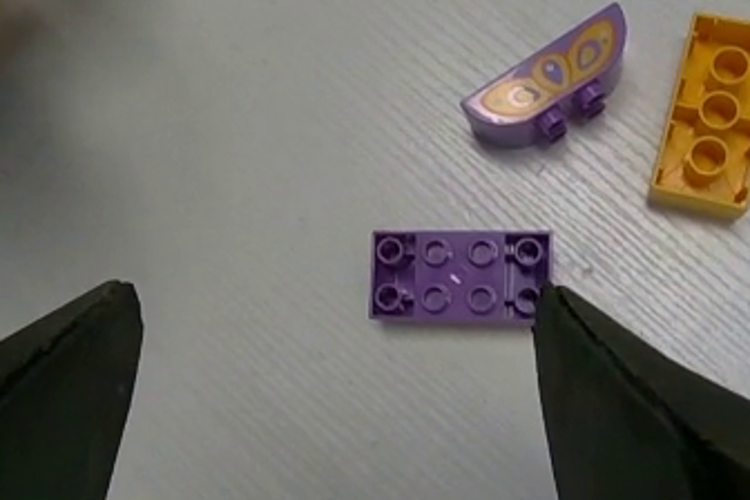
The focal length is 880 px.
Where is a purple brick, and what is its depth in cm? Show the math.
Position in the image: (434, 277)
Edge pixels: (371, 276), (547, 276)
Apparent size = 547 - 371 = 176 px
Real size ≈ 6.2 cm
Depth = focal length * real size / apparent size = 880 * 6.2 / 176 = 31.0 cm
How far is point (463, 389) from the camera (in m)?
0.31
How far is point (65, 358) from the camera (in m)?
0.11
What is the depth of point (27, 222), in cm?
37.1
